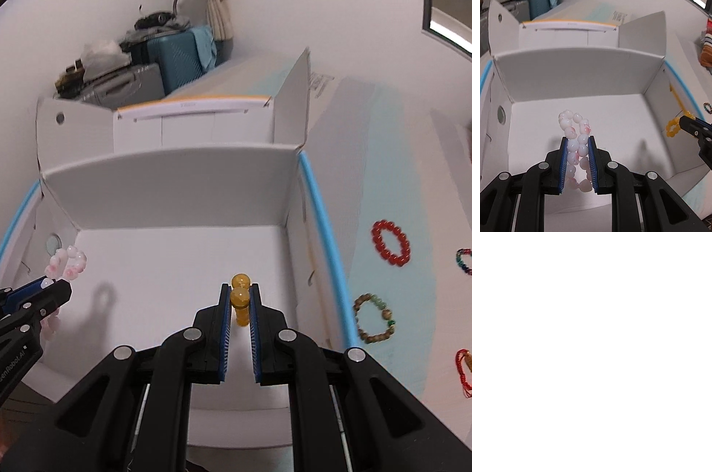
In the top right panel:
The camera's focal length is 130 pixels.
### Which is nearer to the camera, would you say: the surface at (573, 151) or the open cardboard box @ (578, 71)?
surface at (573, 151)

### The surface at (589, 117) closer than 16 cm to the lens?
No

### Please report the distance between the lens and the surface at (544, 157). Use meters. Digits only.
0.20

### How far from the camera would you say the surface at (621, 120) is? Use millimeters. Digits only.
272

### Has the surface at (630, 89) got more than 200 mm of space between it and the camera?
Yes

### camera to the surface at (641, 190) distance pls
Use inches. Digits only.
3

